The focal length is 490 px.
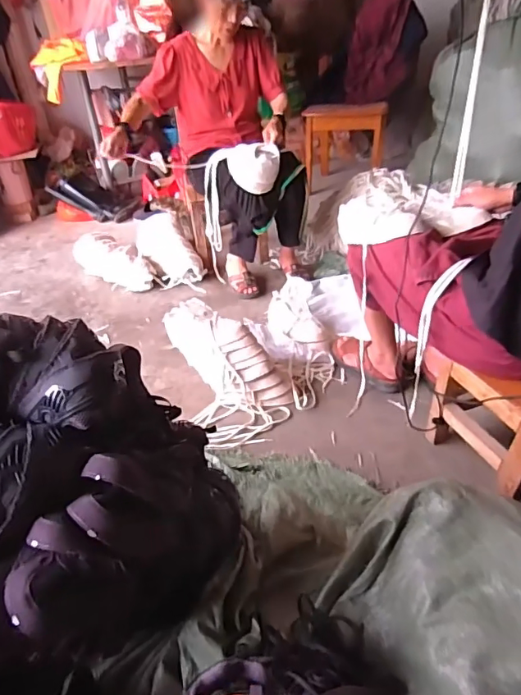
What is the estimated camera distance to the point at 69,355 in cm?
64.6

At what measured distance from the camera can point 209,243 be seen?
2155mm

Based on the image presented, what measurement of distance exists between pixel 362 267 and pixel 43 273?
182.8cm

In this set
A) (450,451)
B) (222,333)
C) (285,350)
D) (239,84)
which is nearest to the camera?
(450,451)

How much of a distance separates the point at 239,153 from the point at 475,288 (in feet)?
3.797

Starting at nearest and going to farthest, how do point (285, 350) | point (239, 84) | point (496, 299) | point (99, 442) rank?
point (99, 442) < point (496, 299) < point (285, 350) < point (239, 84)

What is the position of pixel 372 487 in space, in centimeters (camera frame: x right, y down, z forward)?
(26.8, 34.0, 116.7)

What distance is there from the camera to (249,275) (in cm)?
206.2

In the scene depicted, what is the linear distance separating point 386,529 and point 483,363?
40.6 centimetres

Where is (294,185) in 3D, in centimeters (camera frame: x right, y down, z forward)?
(12.4, -60.0, 189.3)

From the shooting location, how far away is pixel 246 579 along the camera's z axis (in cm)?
88.5

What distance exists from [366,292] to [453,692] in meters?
0.870

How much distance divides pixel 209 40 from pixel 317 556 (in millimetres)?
1850

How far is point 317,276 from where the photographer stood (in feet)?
7.096

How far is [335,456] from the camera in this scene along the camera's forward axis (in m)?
1.264

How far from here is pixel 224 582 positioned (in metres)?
0.876

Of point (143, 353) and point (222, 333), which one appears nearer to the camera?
point (222, 333)

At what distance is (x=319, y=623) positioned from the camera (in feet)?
2.895

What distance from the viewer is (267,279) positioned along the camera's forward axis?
6.855 ft

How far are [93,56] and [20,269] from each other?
3.532ft

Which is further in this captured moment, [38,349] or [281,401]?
[281,401]

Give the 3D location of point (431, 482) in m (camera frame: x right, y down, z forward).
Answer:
(0.317, 0.255, 0.915)
